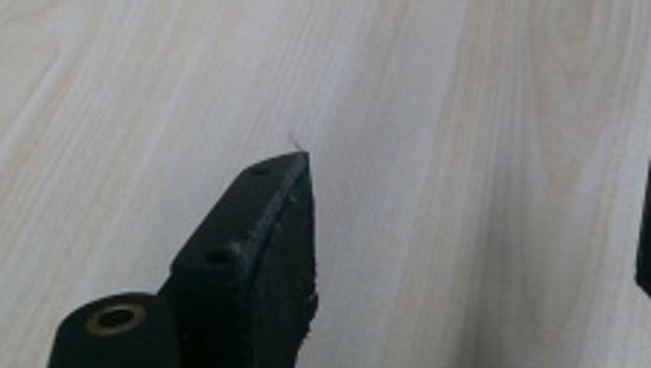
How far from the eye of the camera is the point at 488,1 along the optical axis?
0.659 feet

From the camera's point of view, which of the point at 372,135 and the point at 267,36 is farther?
the point at 267,36

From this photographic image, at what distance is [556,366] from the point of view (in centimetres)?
14.7

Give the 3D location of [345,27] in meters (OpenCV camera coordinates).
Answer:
(0.007, -0.050, 0.203)

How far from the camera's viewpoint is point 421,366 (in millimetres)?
152

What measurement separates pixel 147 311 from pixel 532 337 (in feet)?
0.35

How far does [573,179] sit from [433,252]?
45 mm

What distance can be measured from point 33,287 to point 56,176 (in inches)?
1.28

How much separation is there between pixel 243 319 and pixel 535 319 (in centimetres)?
10.2

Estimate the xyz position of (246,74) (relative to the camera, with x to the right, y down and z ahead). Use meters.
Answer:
(-0.023, -0.034, 0.200)

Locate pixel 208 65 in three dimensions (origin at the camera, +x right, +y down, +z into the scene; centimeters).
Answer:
(-3.5, -3.7, 20.3)

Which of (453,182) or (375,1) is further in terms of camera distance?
(375,1)

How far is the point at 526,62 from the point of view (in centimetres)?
18.8

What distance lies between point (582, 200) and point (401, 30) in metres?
0.08

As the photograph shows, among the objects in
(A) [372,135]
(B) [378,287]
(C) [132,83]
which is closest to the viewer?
(B) [378,287]

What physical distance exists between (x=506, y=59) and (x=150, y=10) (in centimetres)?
11.8

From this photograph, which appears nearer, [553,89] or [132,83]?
[553,89]

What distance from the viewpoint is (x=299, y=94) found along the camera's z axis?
0.19 meters

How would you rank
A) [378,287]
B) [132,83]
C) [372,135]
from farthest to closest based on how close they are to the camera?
[132,83] → [372,135] → [378,287]

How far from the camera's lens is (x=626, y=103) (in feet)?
0.58

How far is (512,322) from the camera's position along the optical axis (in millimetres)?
153

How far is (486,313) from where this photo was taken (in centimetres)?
15.5

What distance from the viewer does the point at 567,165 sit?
17.0 centimetres
